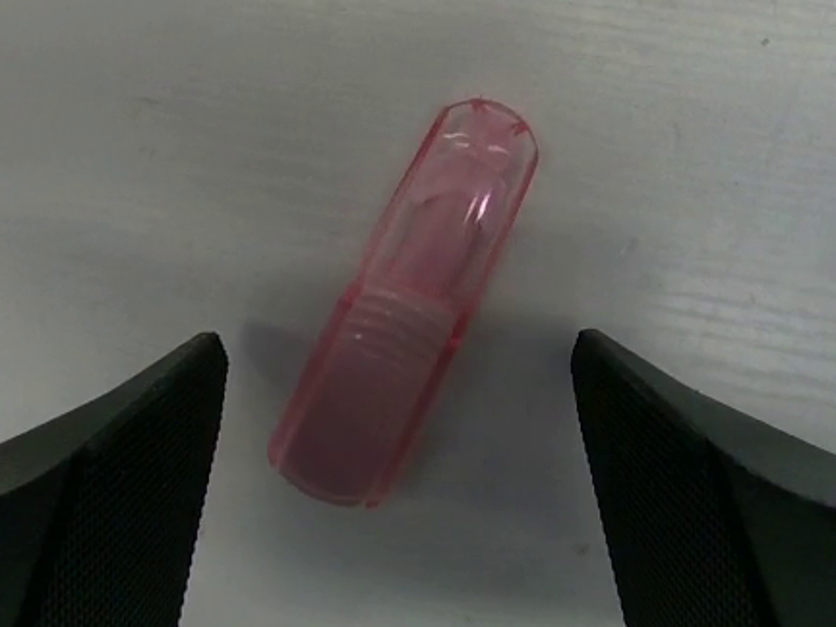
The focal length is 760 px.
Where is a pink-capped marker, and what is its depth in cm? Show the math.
Position in the image: (349, 426)
Opposite edges: (316, 497), (502, 105)
Size in the image = √((502 − 316)² + (497 − 105)²) = 434 px
True size ≈ 8.9 cm
Depth = focal length × true size / size in the image = 760 × 8.9 / 434 = 15.6 cm
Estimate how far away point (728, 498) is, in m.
0.081
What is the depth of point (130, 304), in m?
0.158
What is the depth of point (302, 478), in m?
0.159
